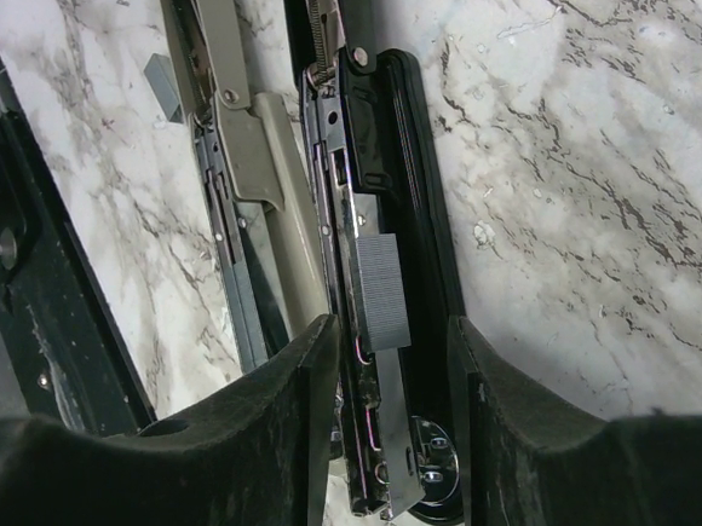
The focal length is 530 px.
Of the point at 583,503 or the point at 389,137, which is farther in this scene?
the point at 389,137

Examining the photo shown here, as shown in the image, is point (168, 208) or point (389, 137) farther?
point (168, 208)

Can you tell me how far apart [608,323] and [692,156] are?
48mm

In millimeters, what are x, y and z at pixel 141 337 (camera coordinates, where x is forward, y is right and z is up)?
(307, -115, -42)

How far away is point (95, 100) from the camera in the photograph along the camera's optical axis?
12.95 inches

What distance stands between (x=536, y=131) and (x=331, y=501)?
0.161 m

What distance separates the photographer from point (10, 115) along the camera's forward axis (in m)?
0.420

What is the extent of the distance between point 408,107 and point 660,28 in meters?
0.075

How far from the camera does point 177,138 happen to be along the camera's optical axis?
0.272 m

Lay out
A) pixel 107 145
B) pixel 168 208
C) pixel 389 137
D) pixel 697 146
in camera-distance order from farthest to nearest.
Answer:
pixel 107 145, pixel 168 208, pixel 389 137, pixel 697 146

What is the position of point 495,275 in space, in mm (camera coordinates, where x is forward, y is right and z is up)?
(159, 45, -4)

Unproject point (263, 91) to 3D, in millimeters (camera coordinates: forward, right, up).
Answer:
(226, -36, 72)

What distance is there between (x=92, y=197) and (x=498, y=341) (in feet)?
0.904

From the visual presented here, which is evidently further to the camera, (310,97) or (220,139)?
(220,139)

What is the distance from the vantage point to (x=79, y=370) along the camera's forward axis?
0.363 metres

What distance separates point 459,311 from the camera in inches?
6.45

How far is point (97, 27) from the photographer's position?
0.323 meters

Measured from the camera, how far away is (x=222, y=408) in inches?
3.36

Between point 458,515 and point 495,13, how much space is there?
0.514 feet

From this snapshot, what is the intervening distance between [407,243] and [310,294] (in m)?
0.052

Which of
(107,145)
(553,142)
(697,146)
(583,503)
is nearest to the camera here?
(583,503)

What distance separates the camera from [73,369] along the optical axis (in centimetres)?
36.7

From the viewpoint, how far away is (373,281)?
15.0 cm
